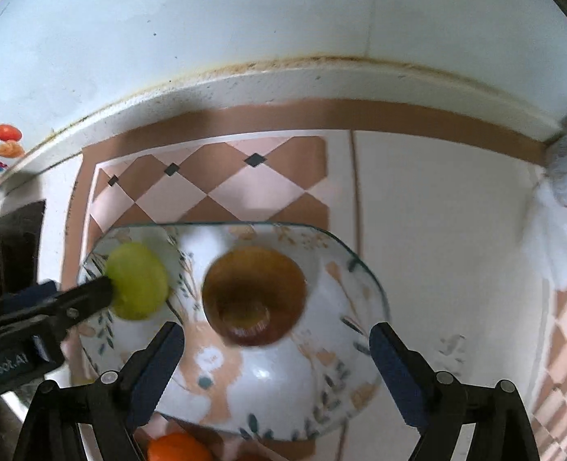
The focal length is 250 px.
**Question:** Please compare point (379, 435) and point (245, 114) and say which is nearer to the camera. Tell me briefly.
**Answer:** Should be point (379, 435).

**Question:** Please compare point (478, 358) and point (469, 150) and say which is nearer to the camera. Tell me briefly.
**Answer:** Should be point (478, 358).

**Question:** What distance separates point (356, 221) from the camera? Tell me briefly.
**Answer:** About 18.9 cm from the camera.

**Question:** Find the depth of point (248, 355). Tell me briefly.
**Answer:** Around 17.2 cm.

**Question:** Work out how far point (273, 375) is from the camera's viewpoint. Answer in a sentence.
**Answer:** I'd say 16.6 cm.

